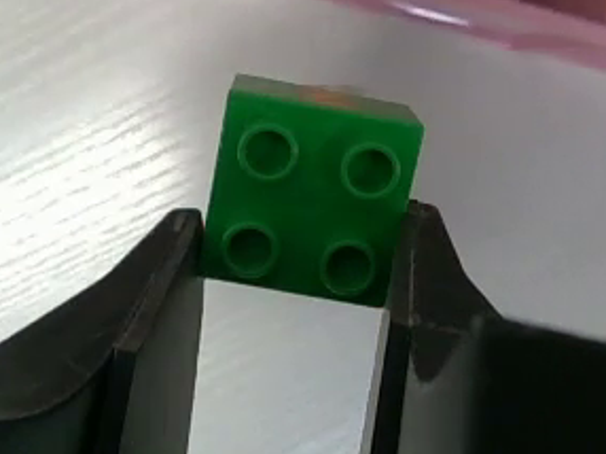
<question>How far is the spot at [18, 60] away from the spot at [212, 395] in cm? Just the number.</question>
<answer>11.9</answer>
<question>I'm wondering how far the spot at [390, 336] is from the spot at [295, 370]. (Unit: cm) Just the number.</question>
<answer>17.8</answer>
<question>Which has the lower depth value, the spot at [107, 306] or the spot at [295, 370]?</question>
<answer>spot at [107, 306]</answer>
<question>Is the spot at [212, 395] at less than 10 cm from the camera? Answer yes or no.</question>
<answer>No.</answer>
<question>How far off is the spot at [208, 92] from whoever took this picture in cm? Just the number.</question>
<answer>24.8</answer>
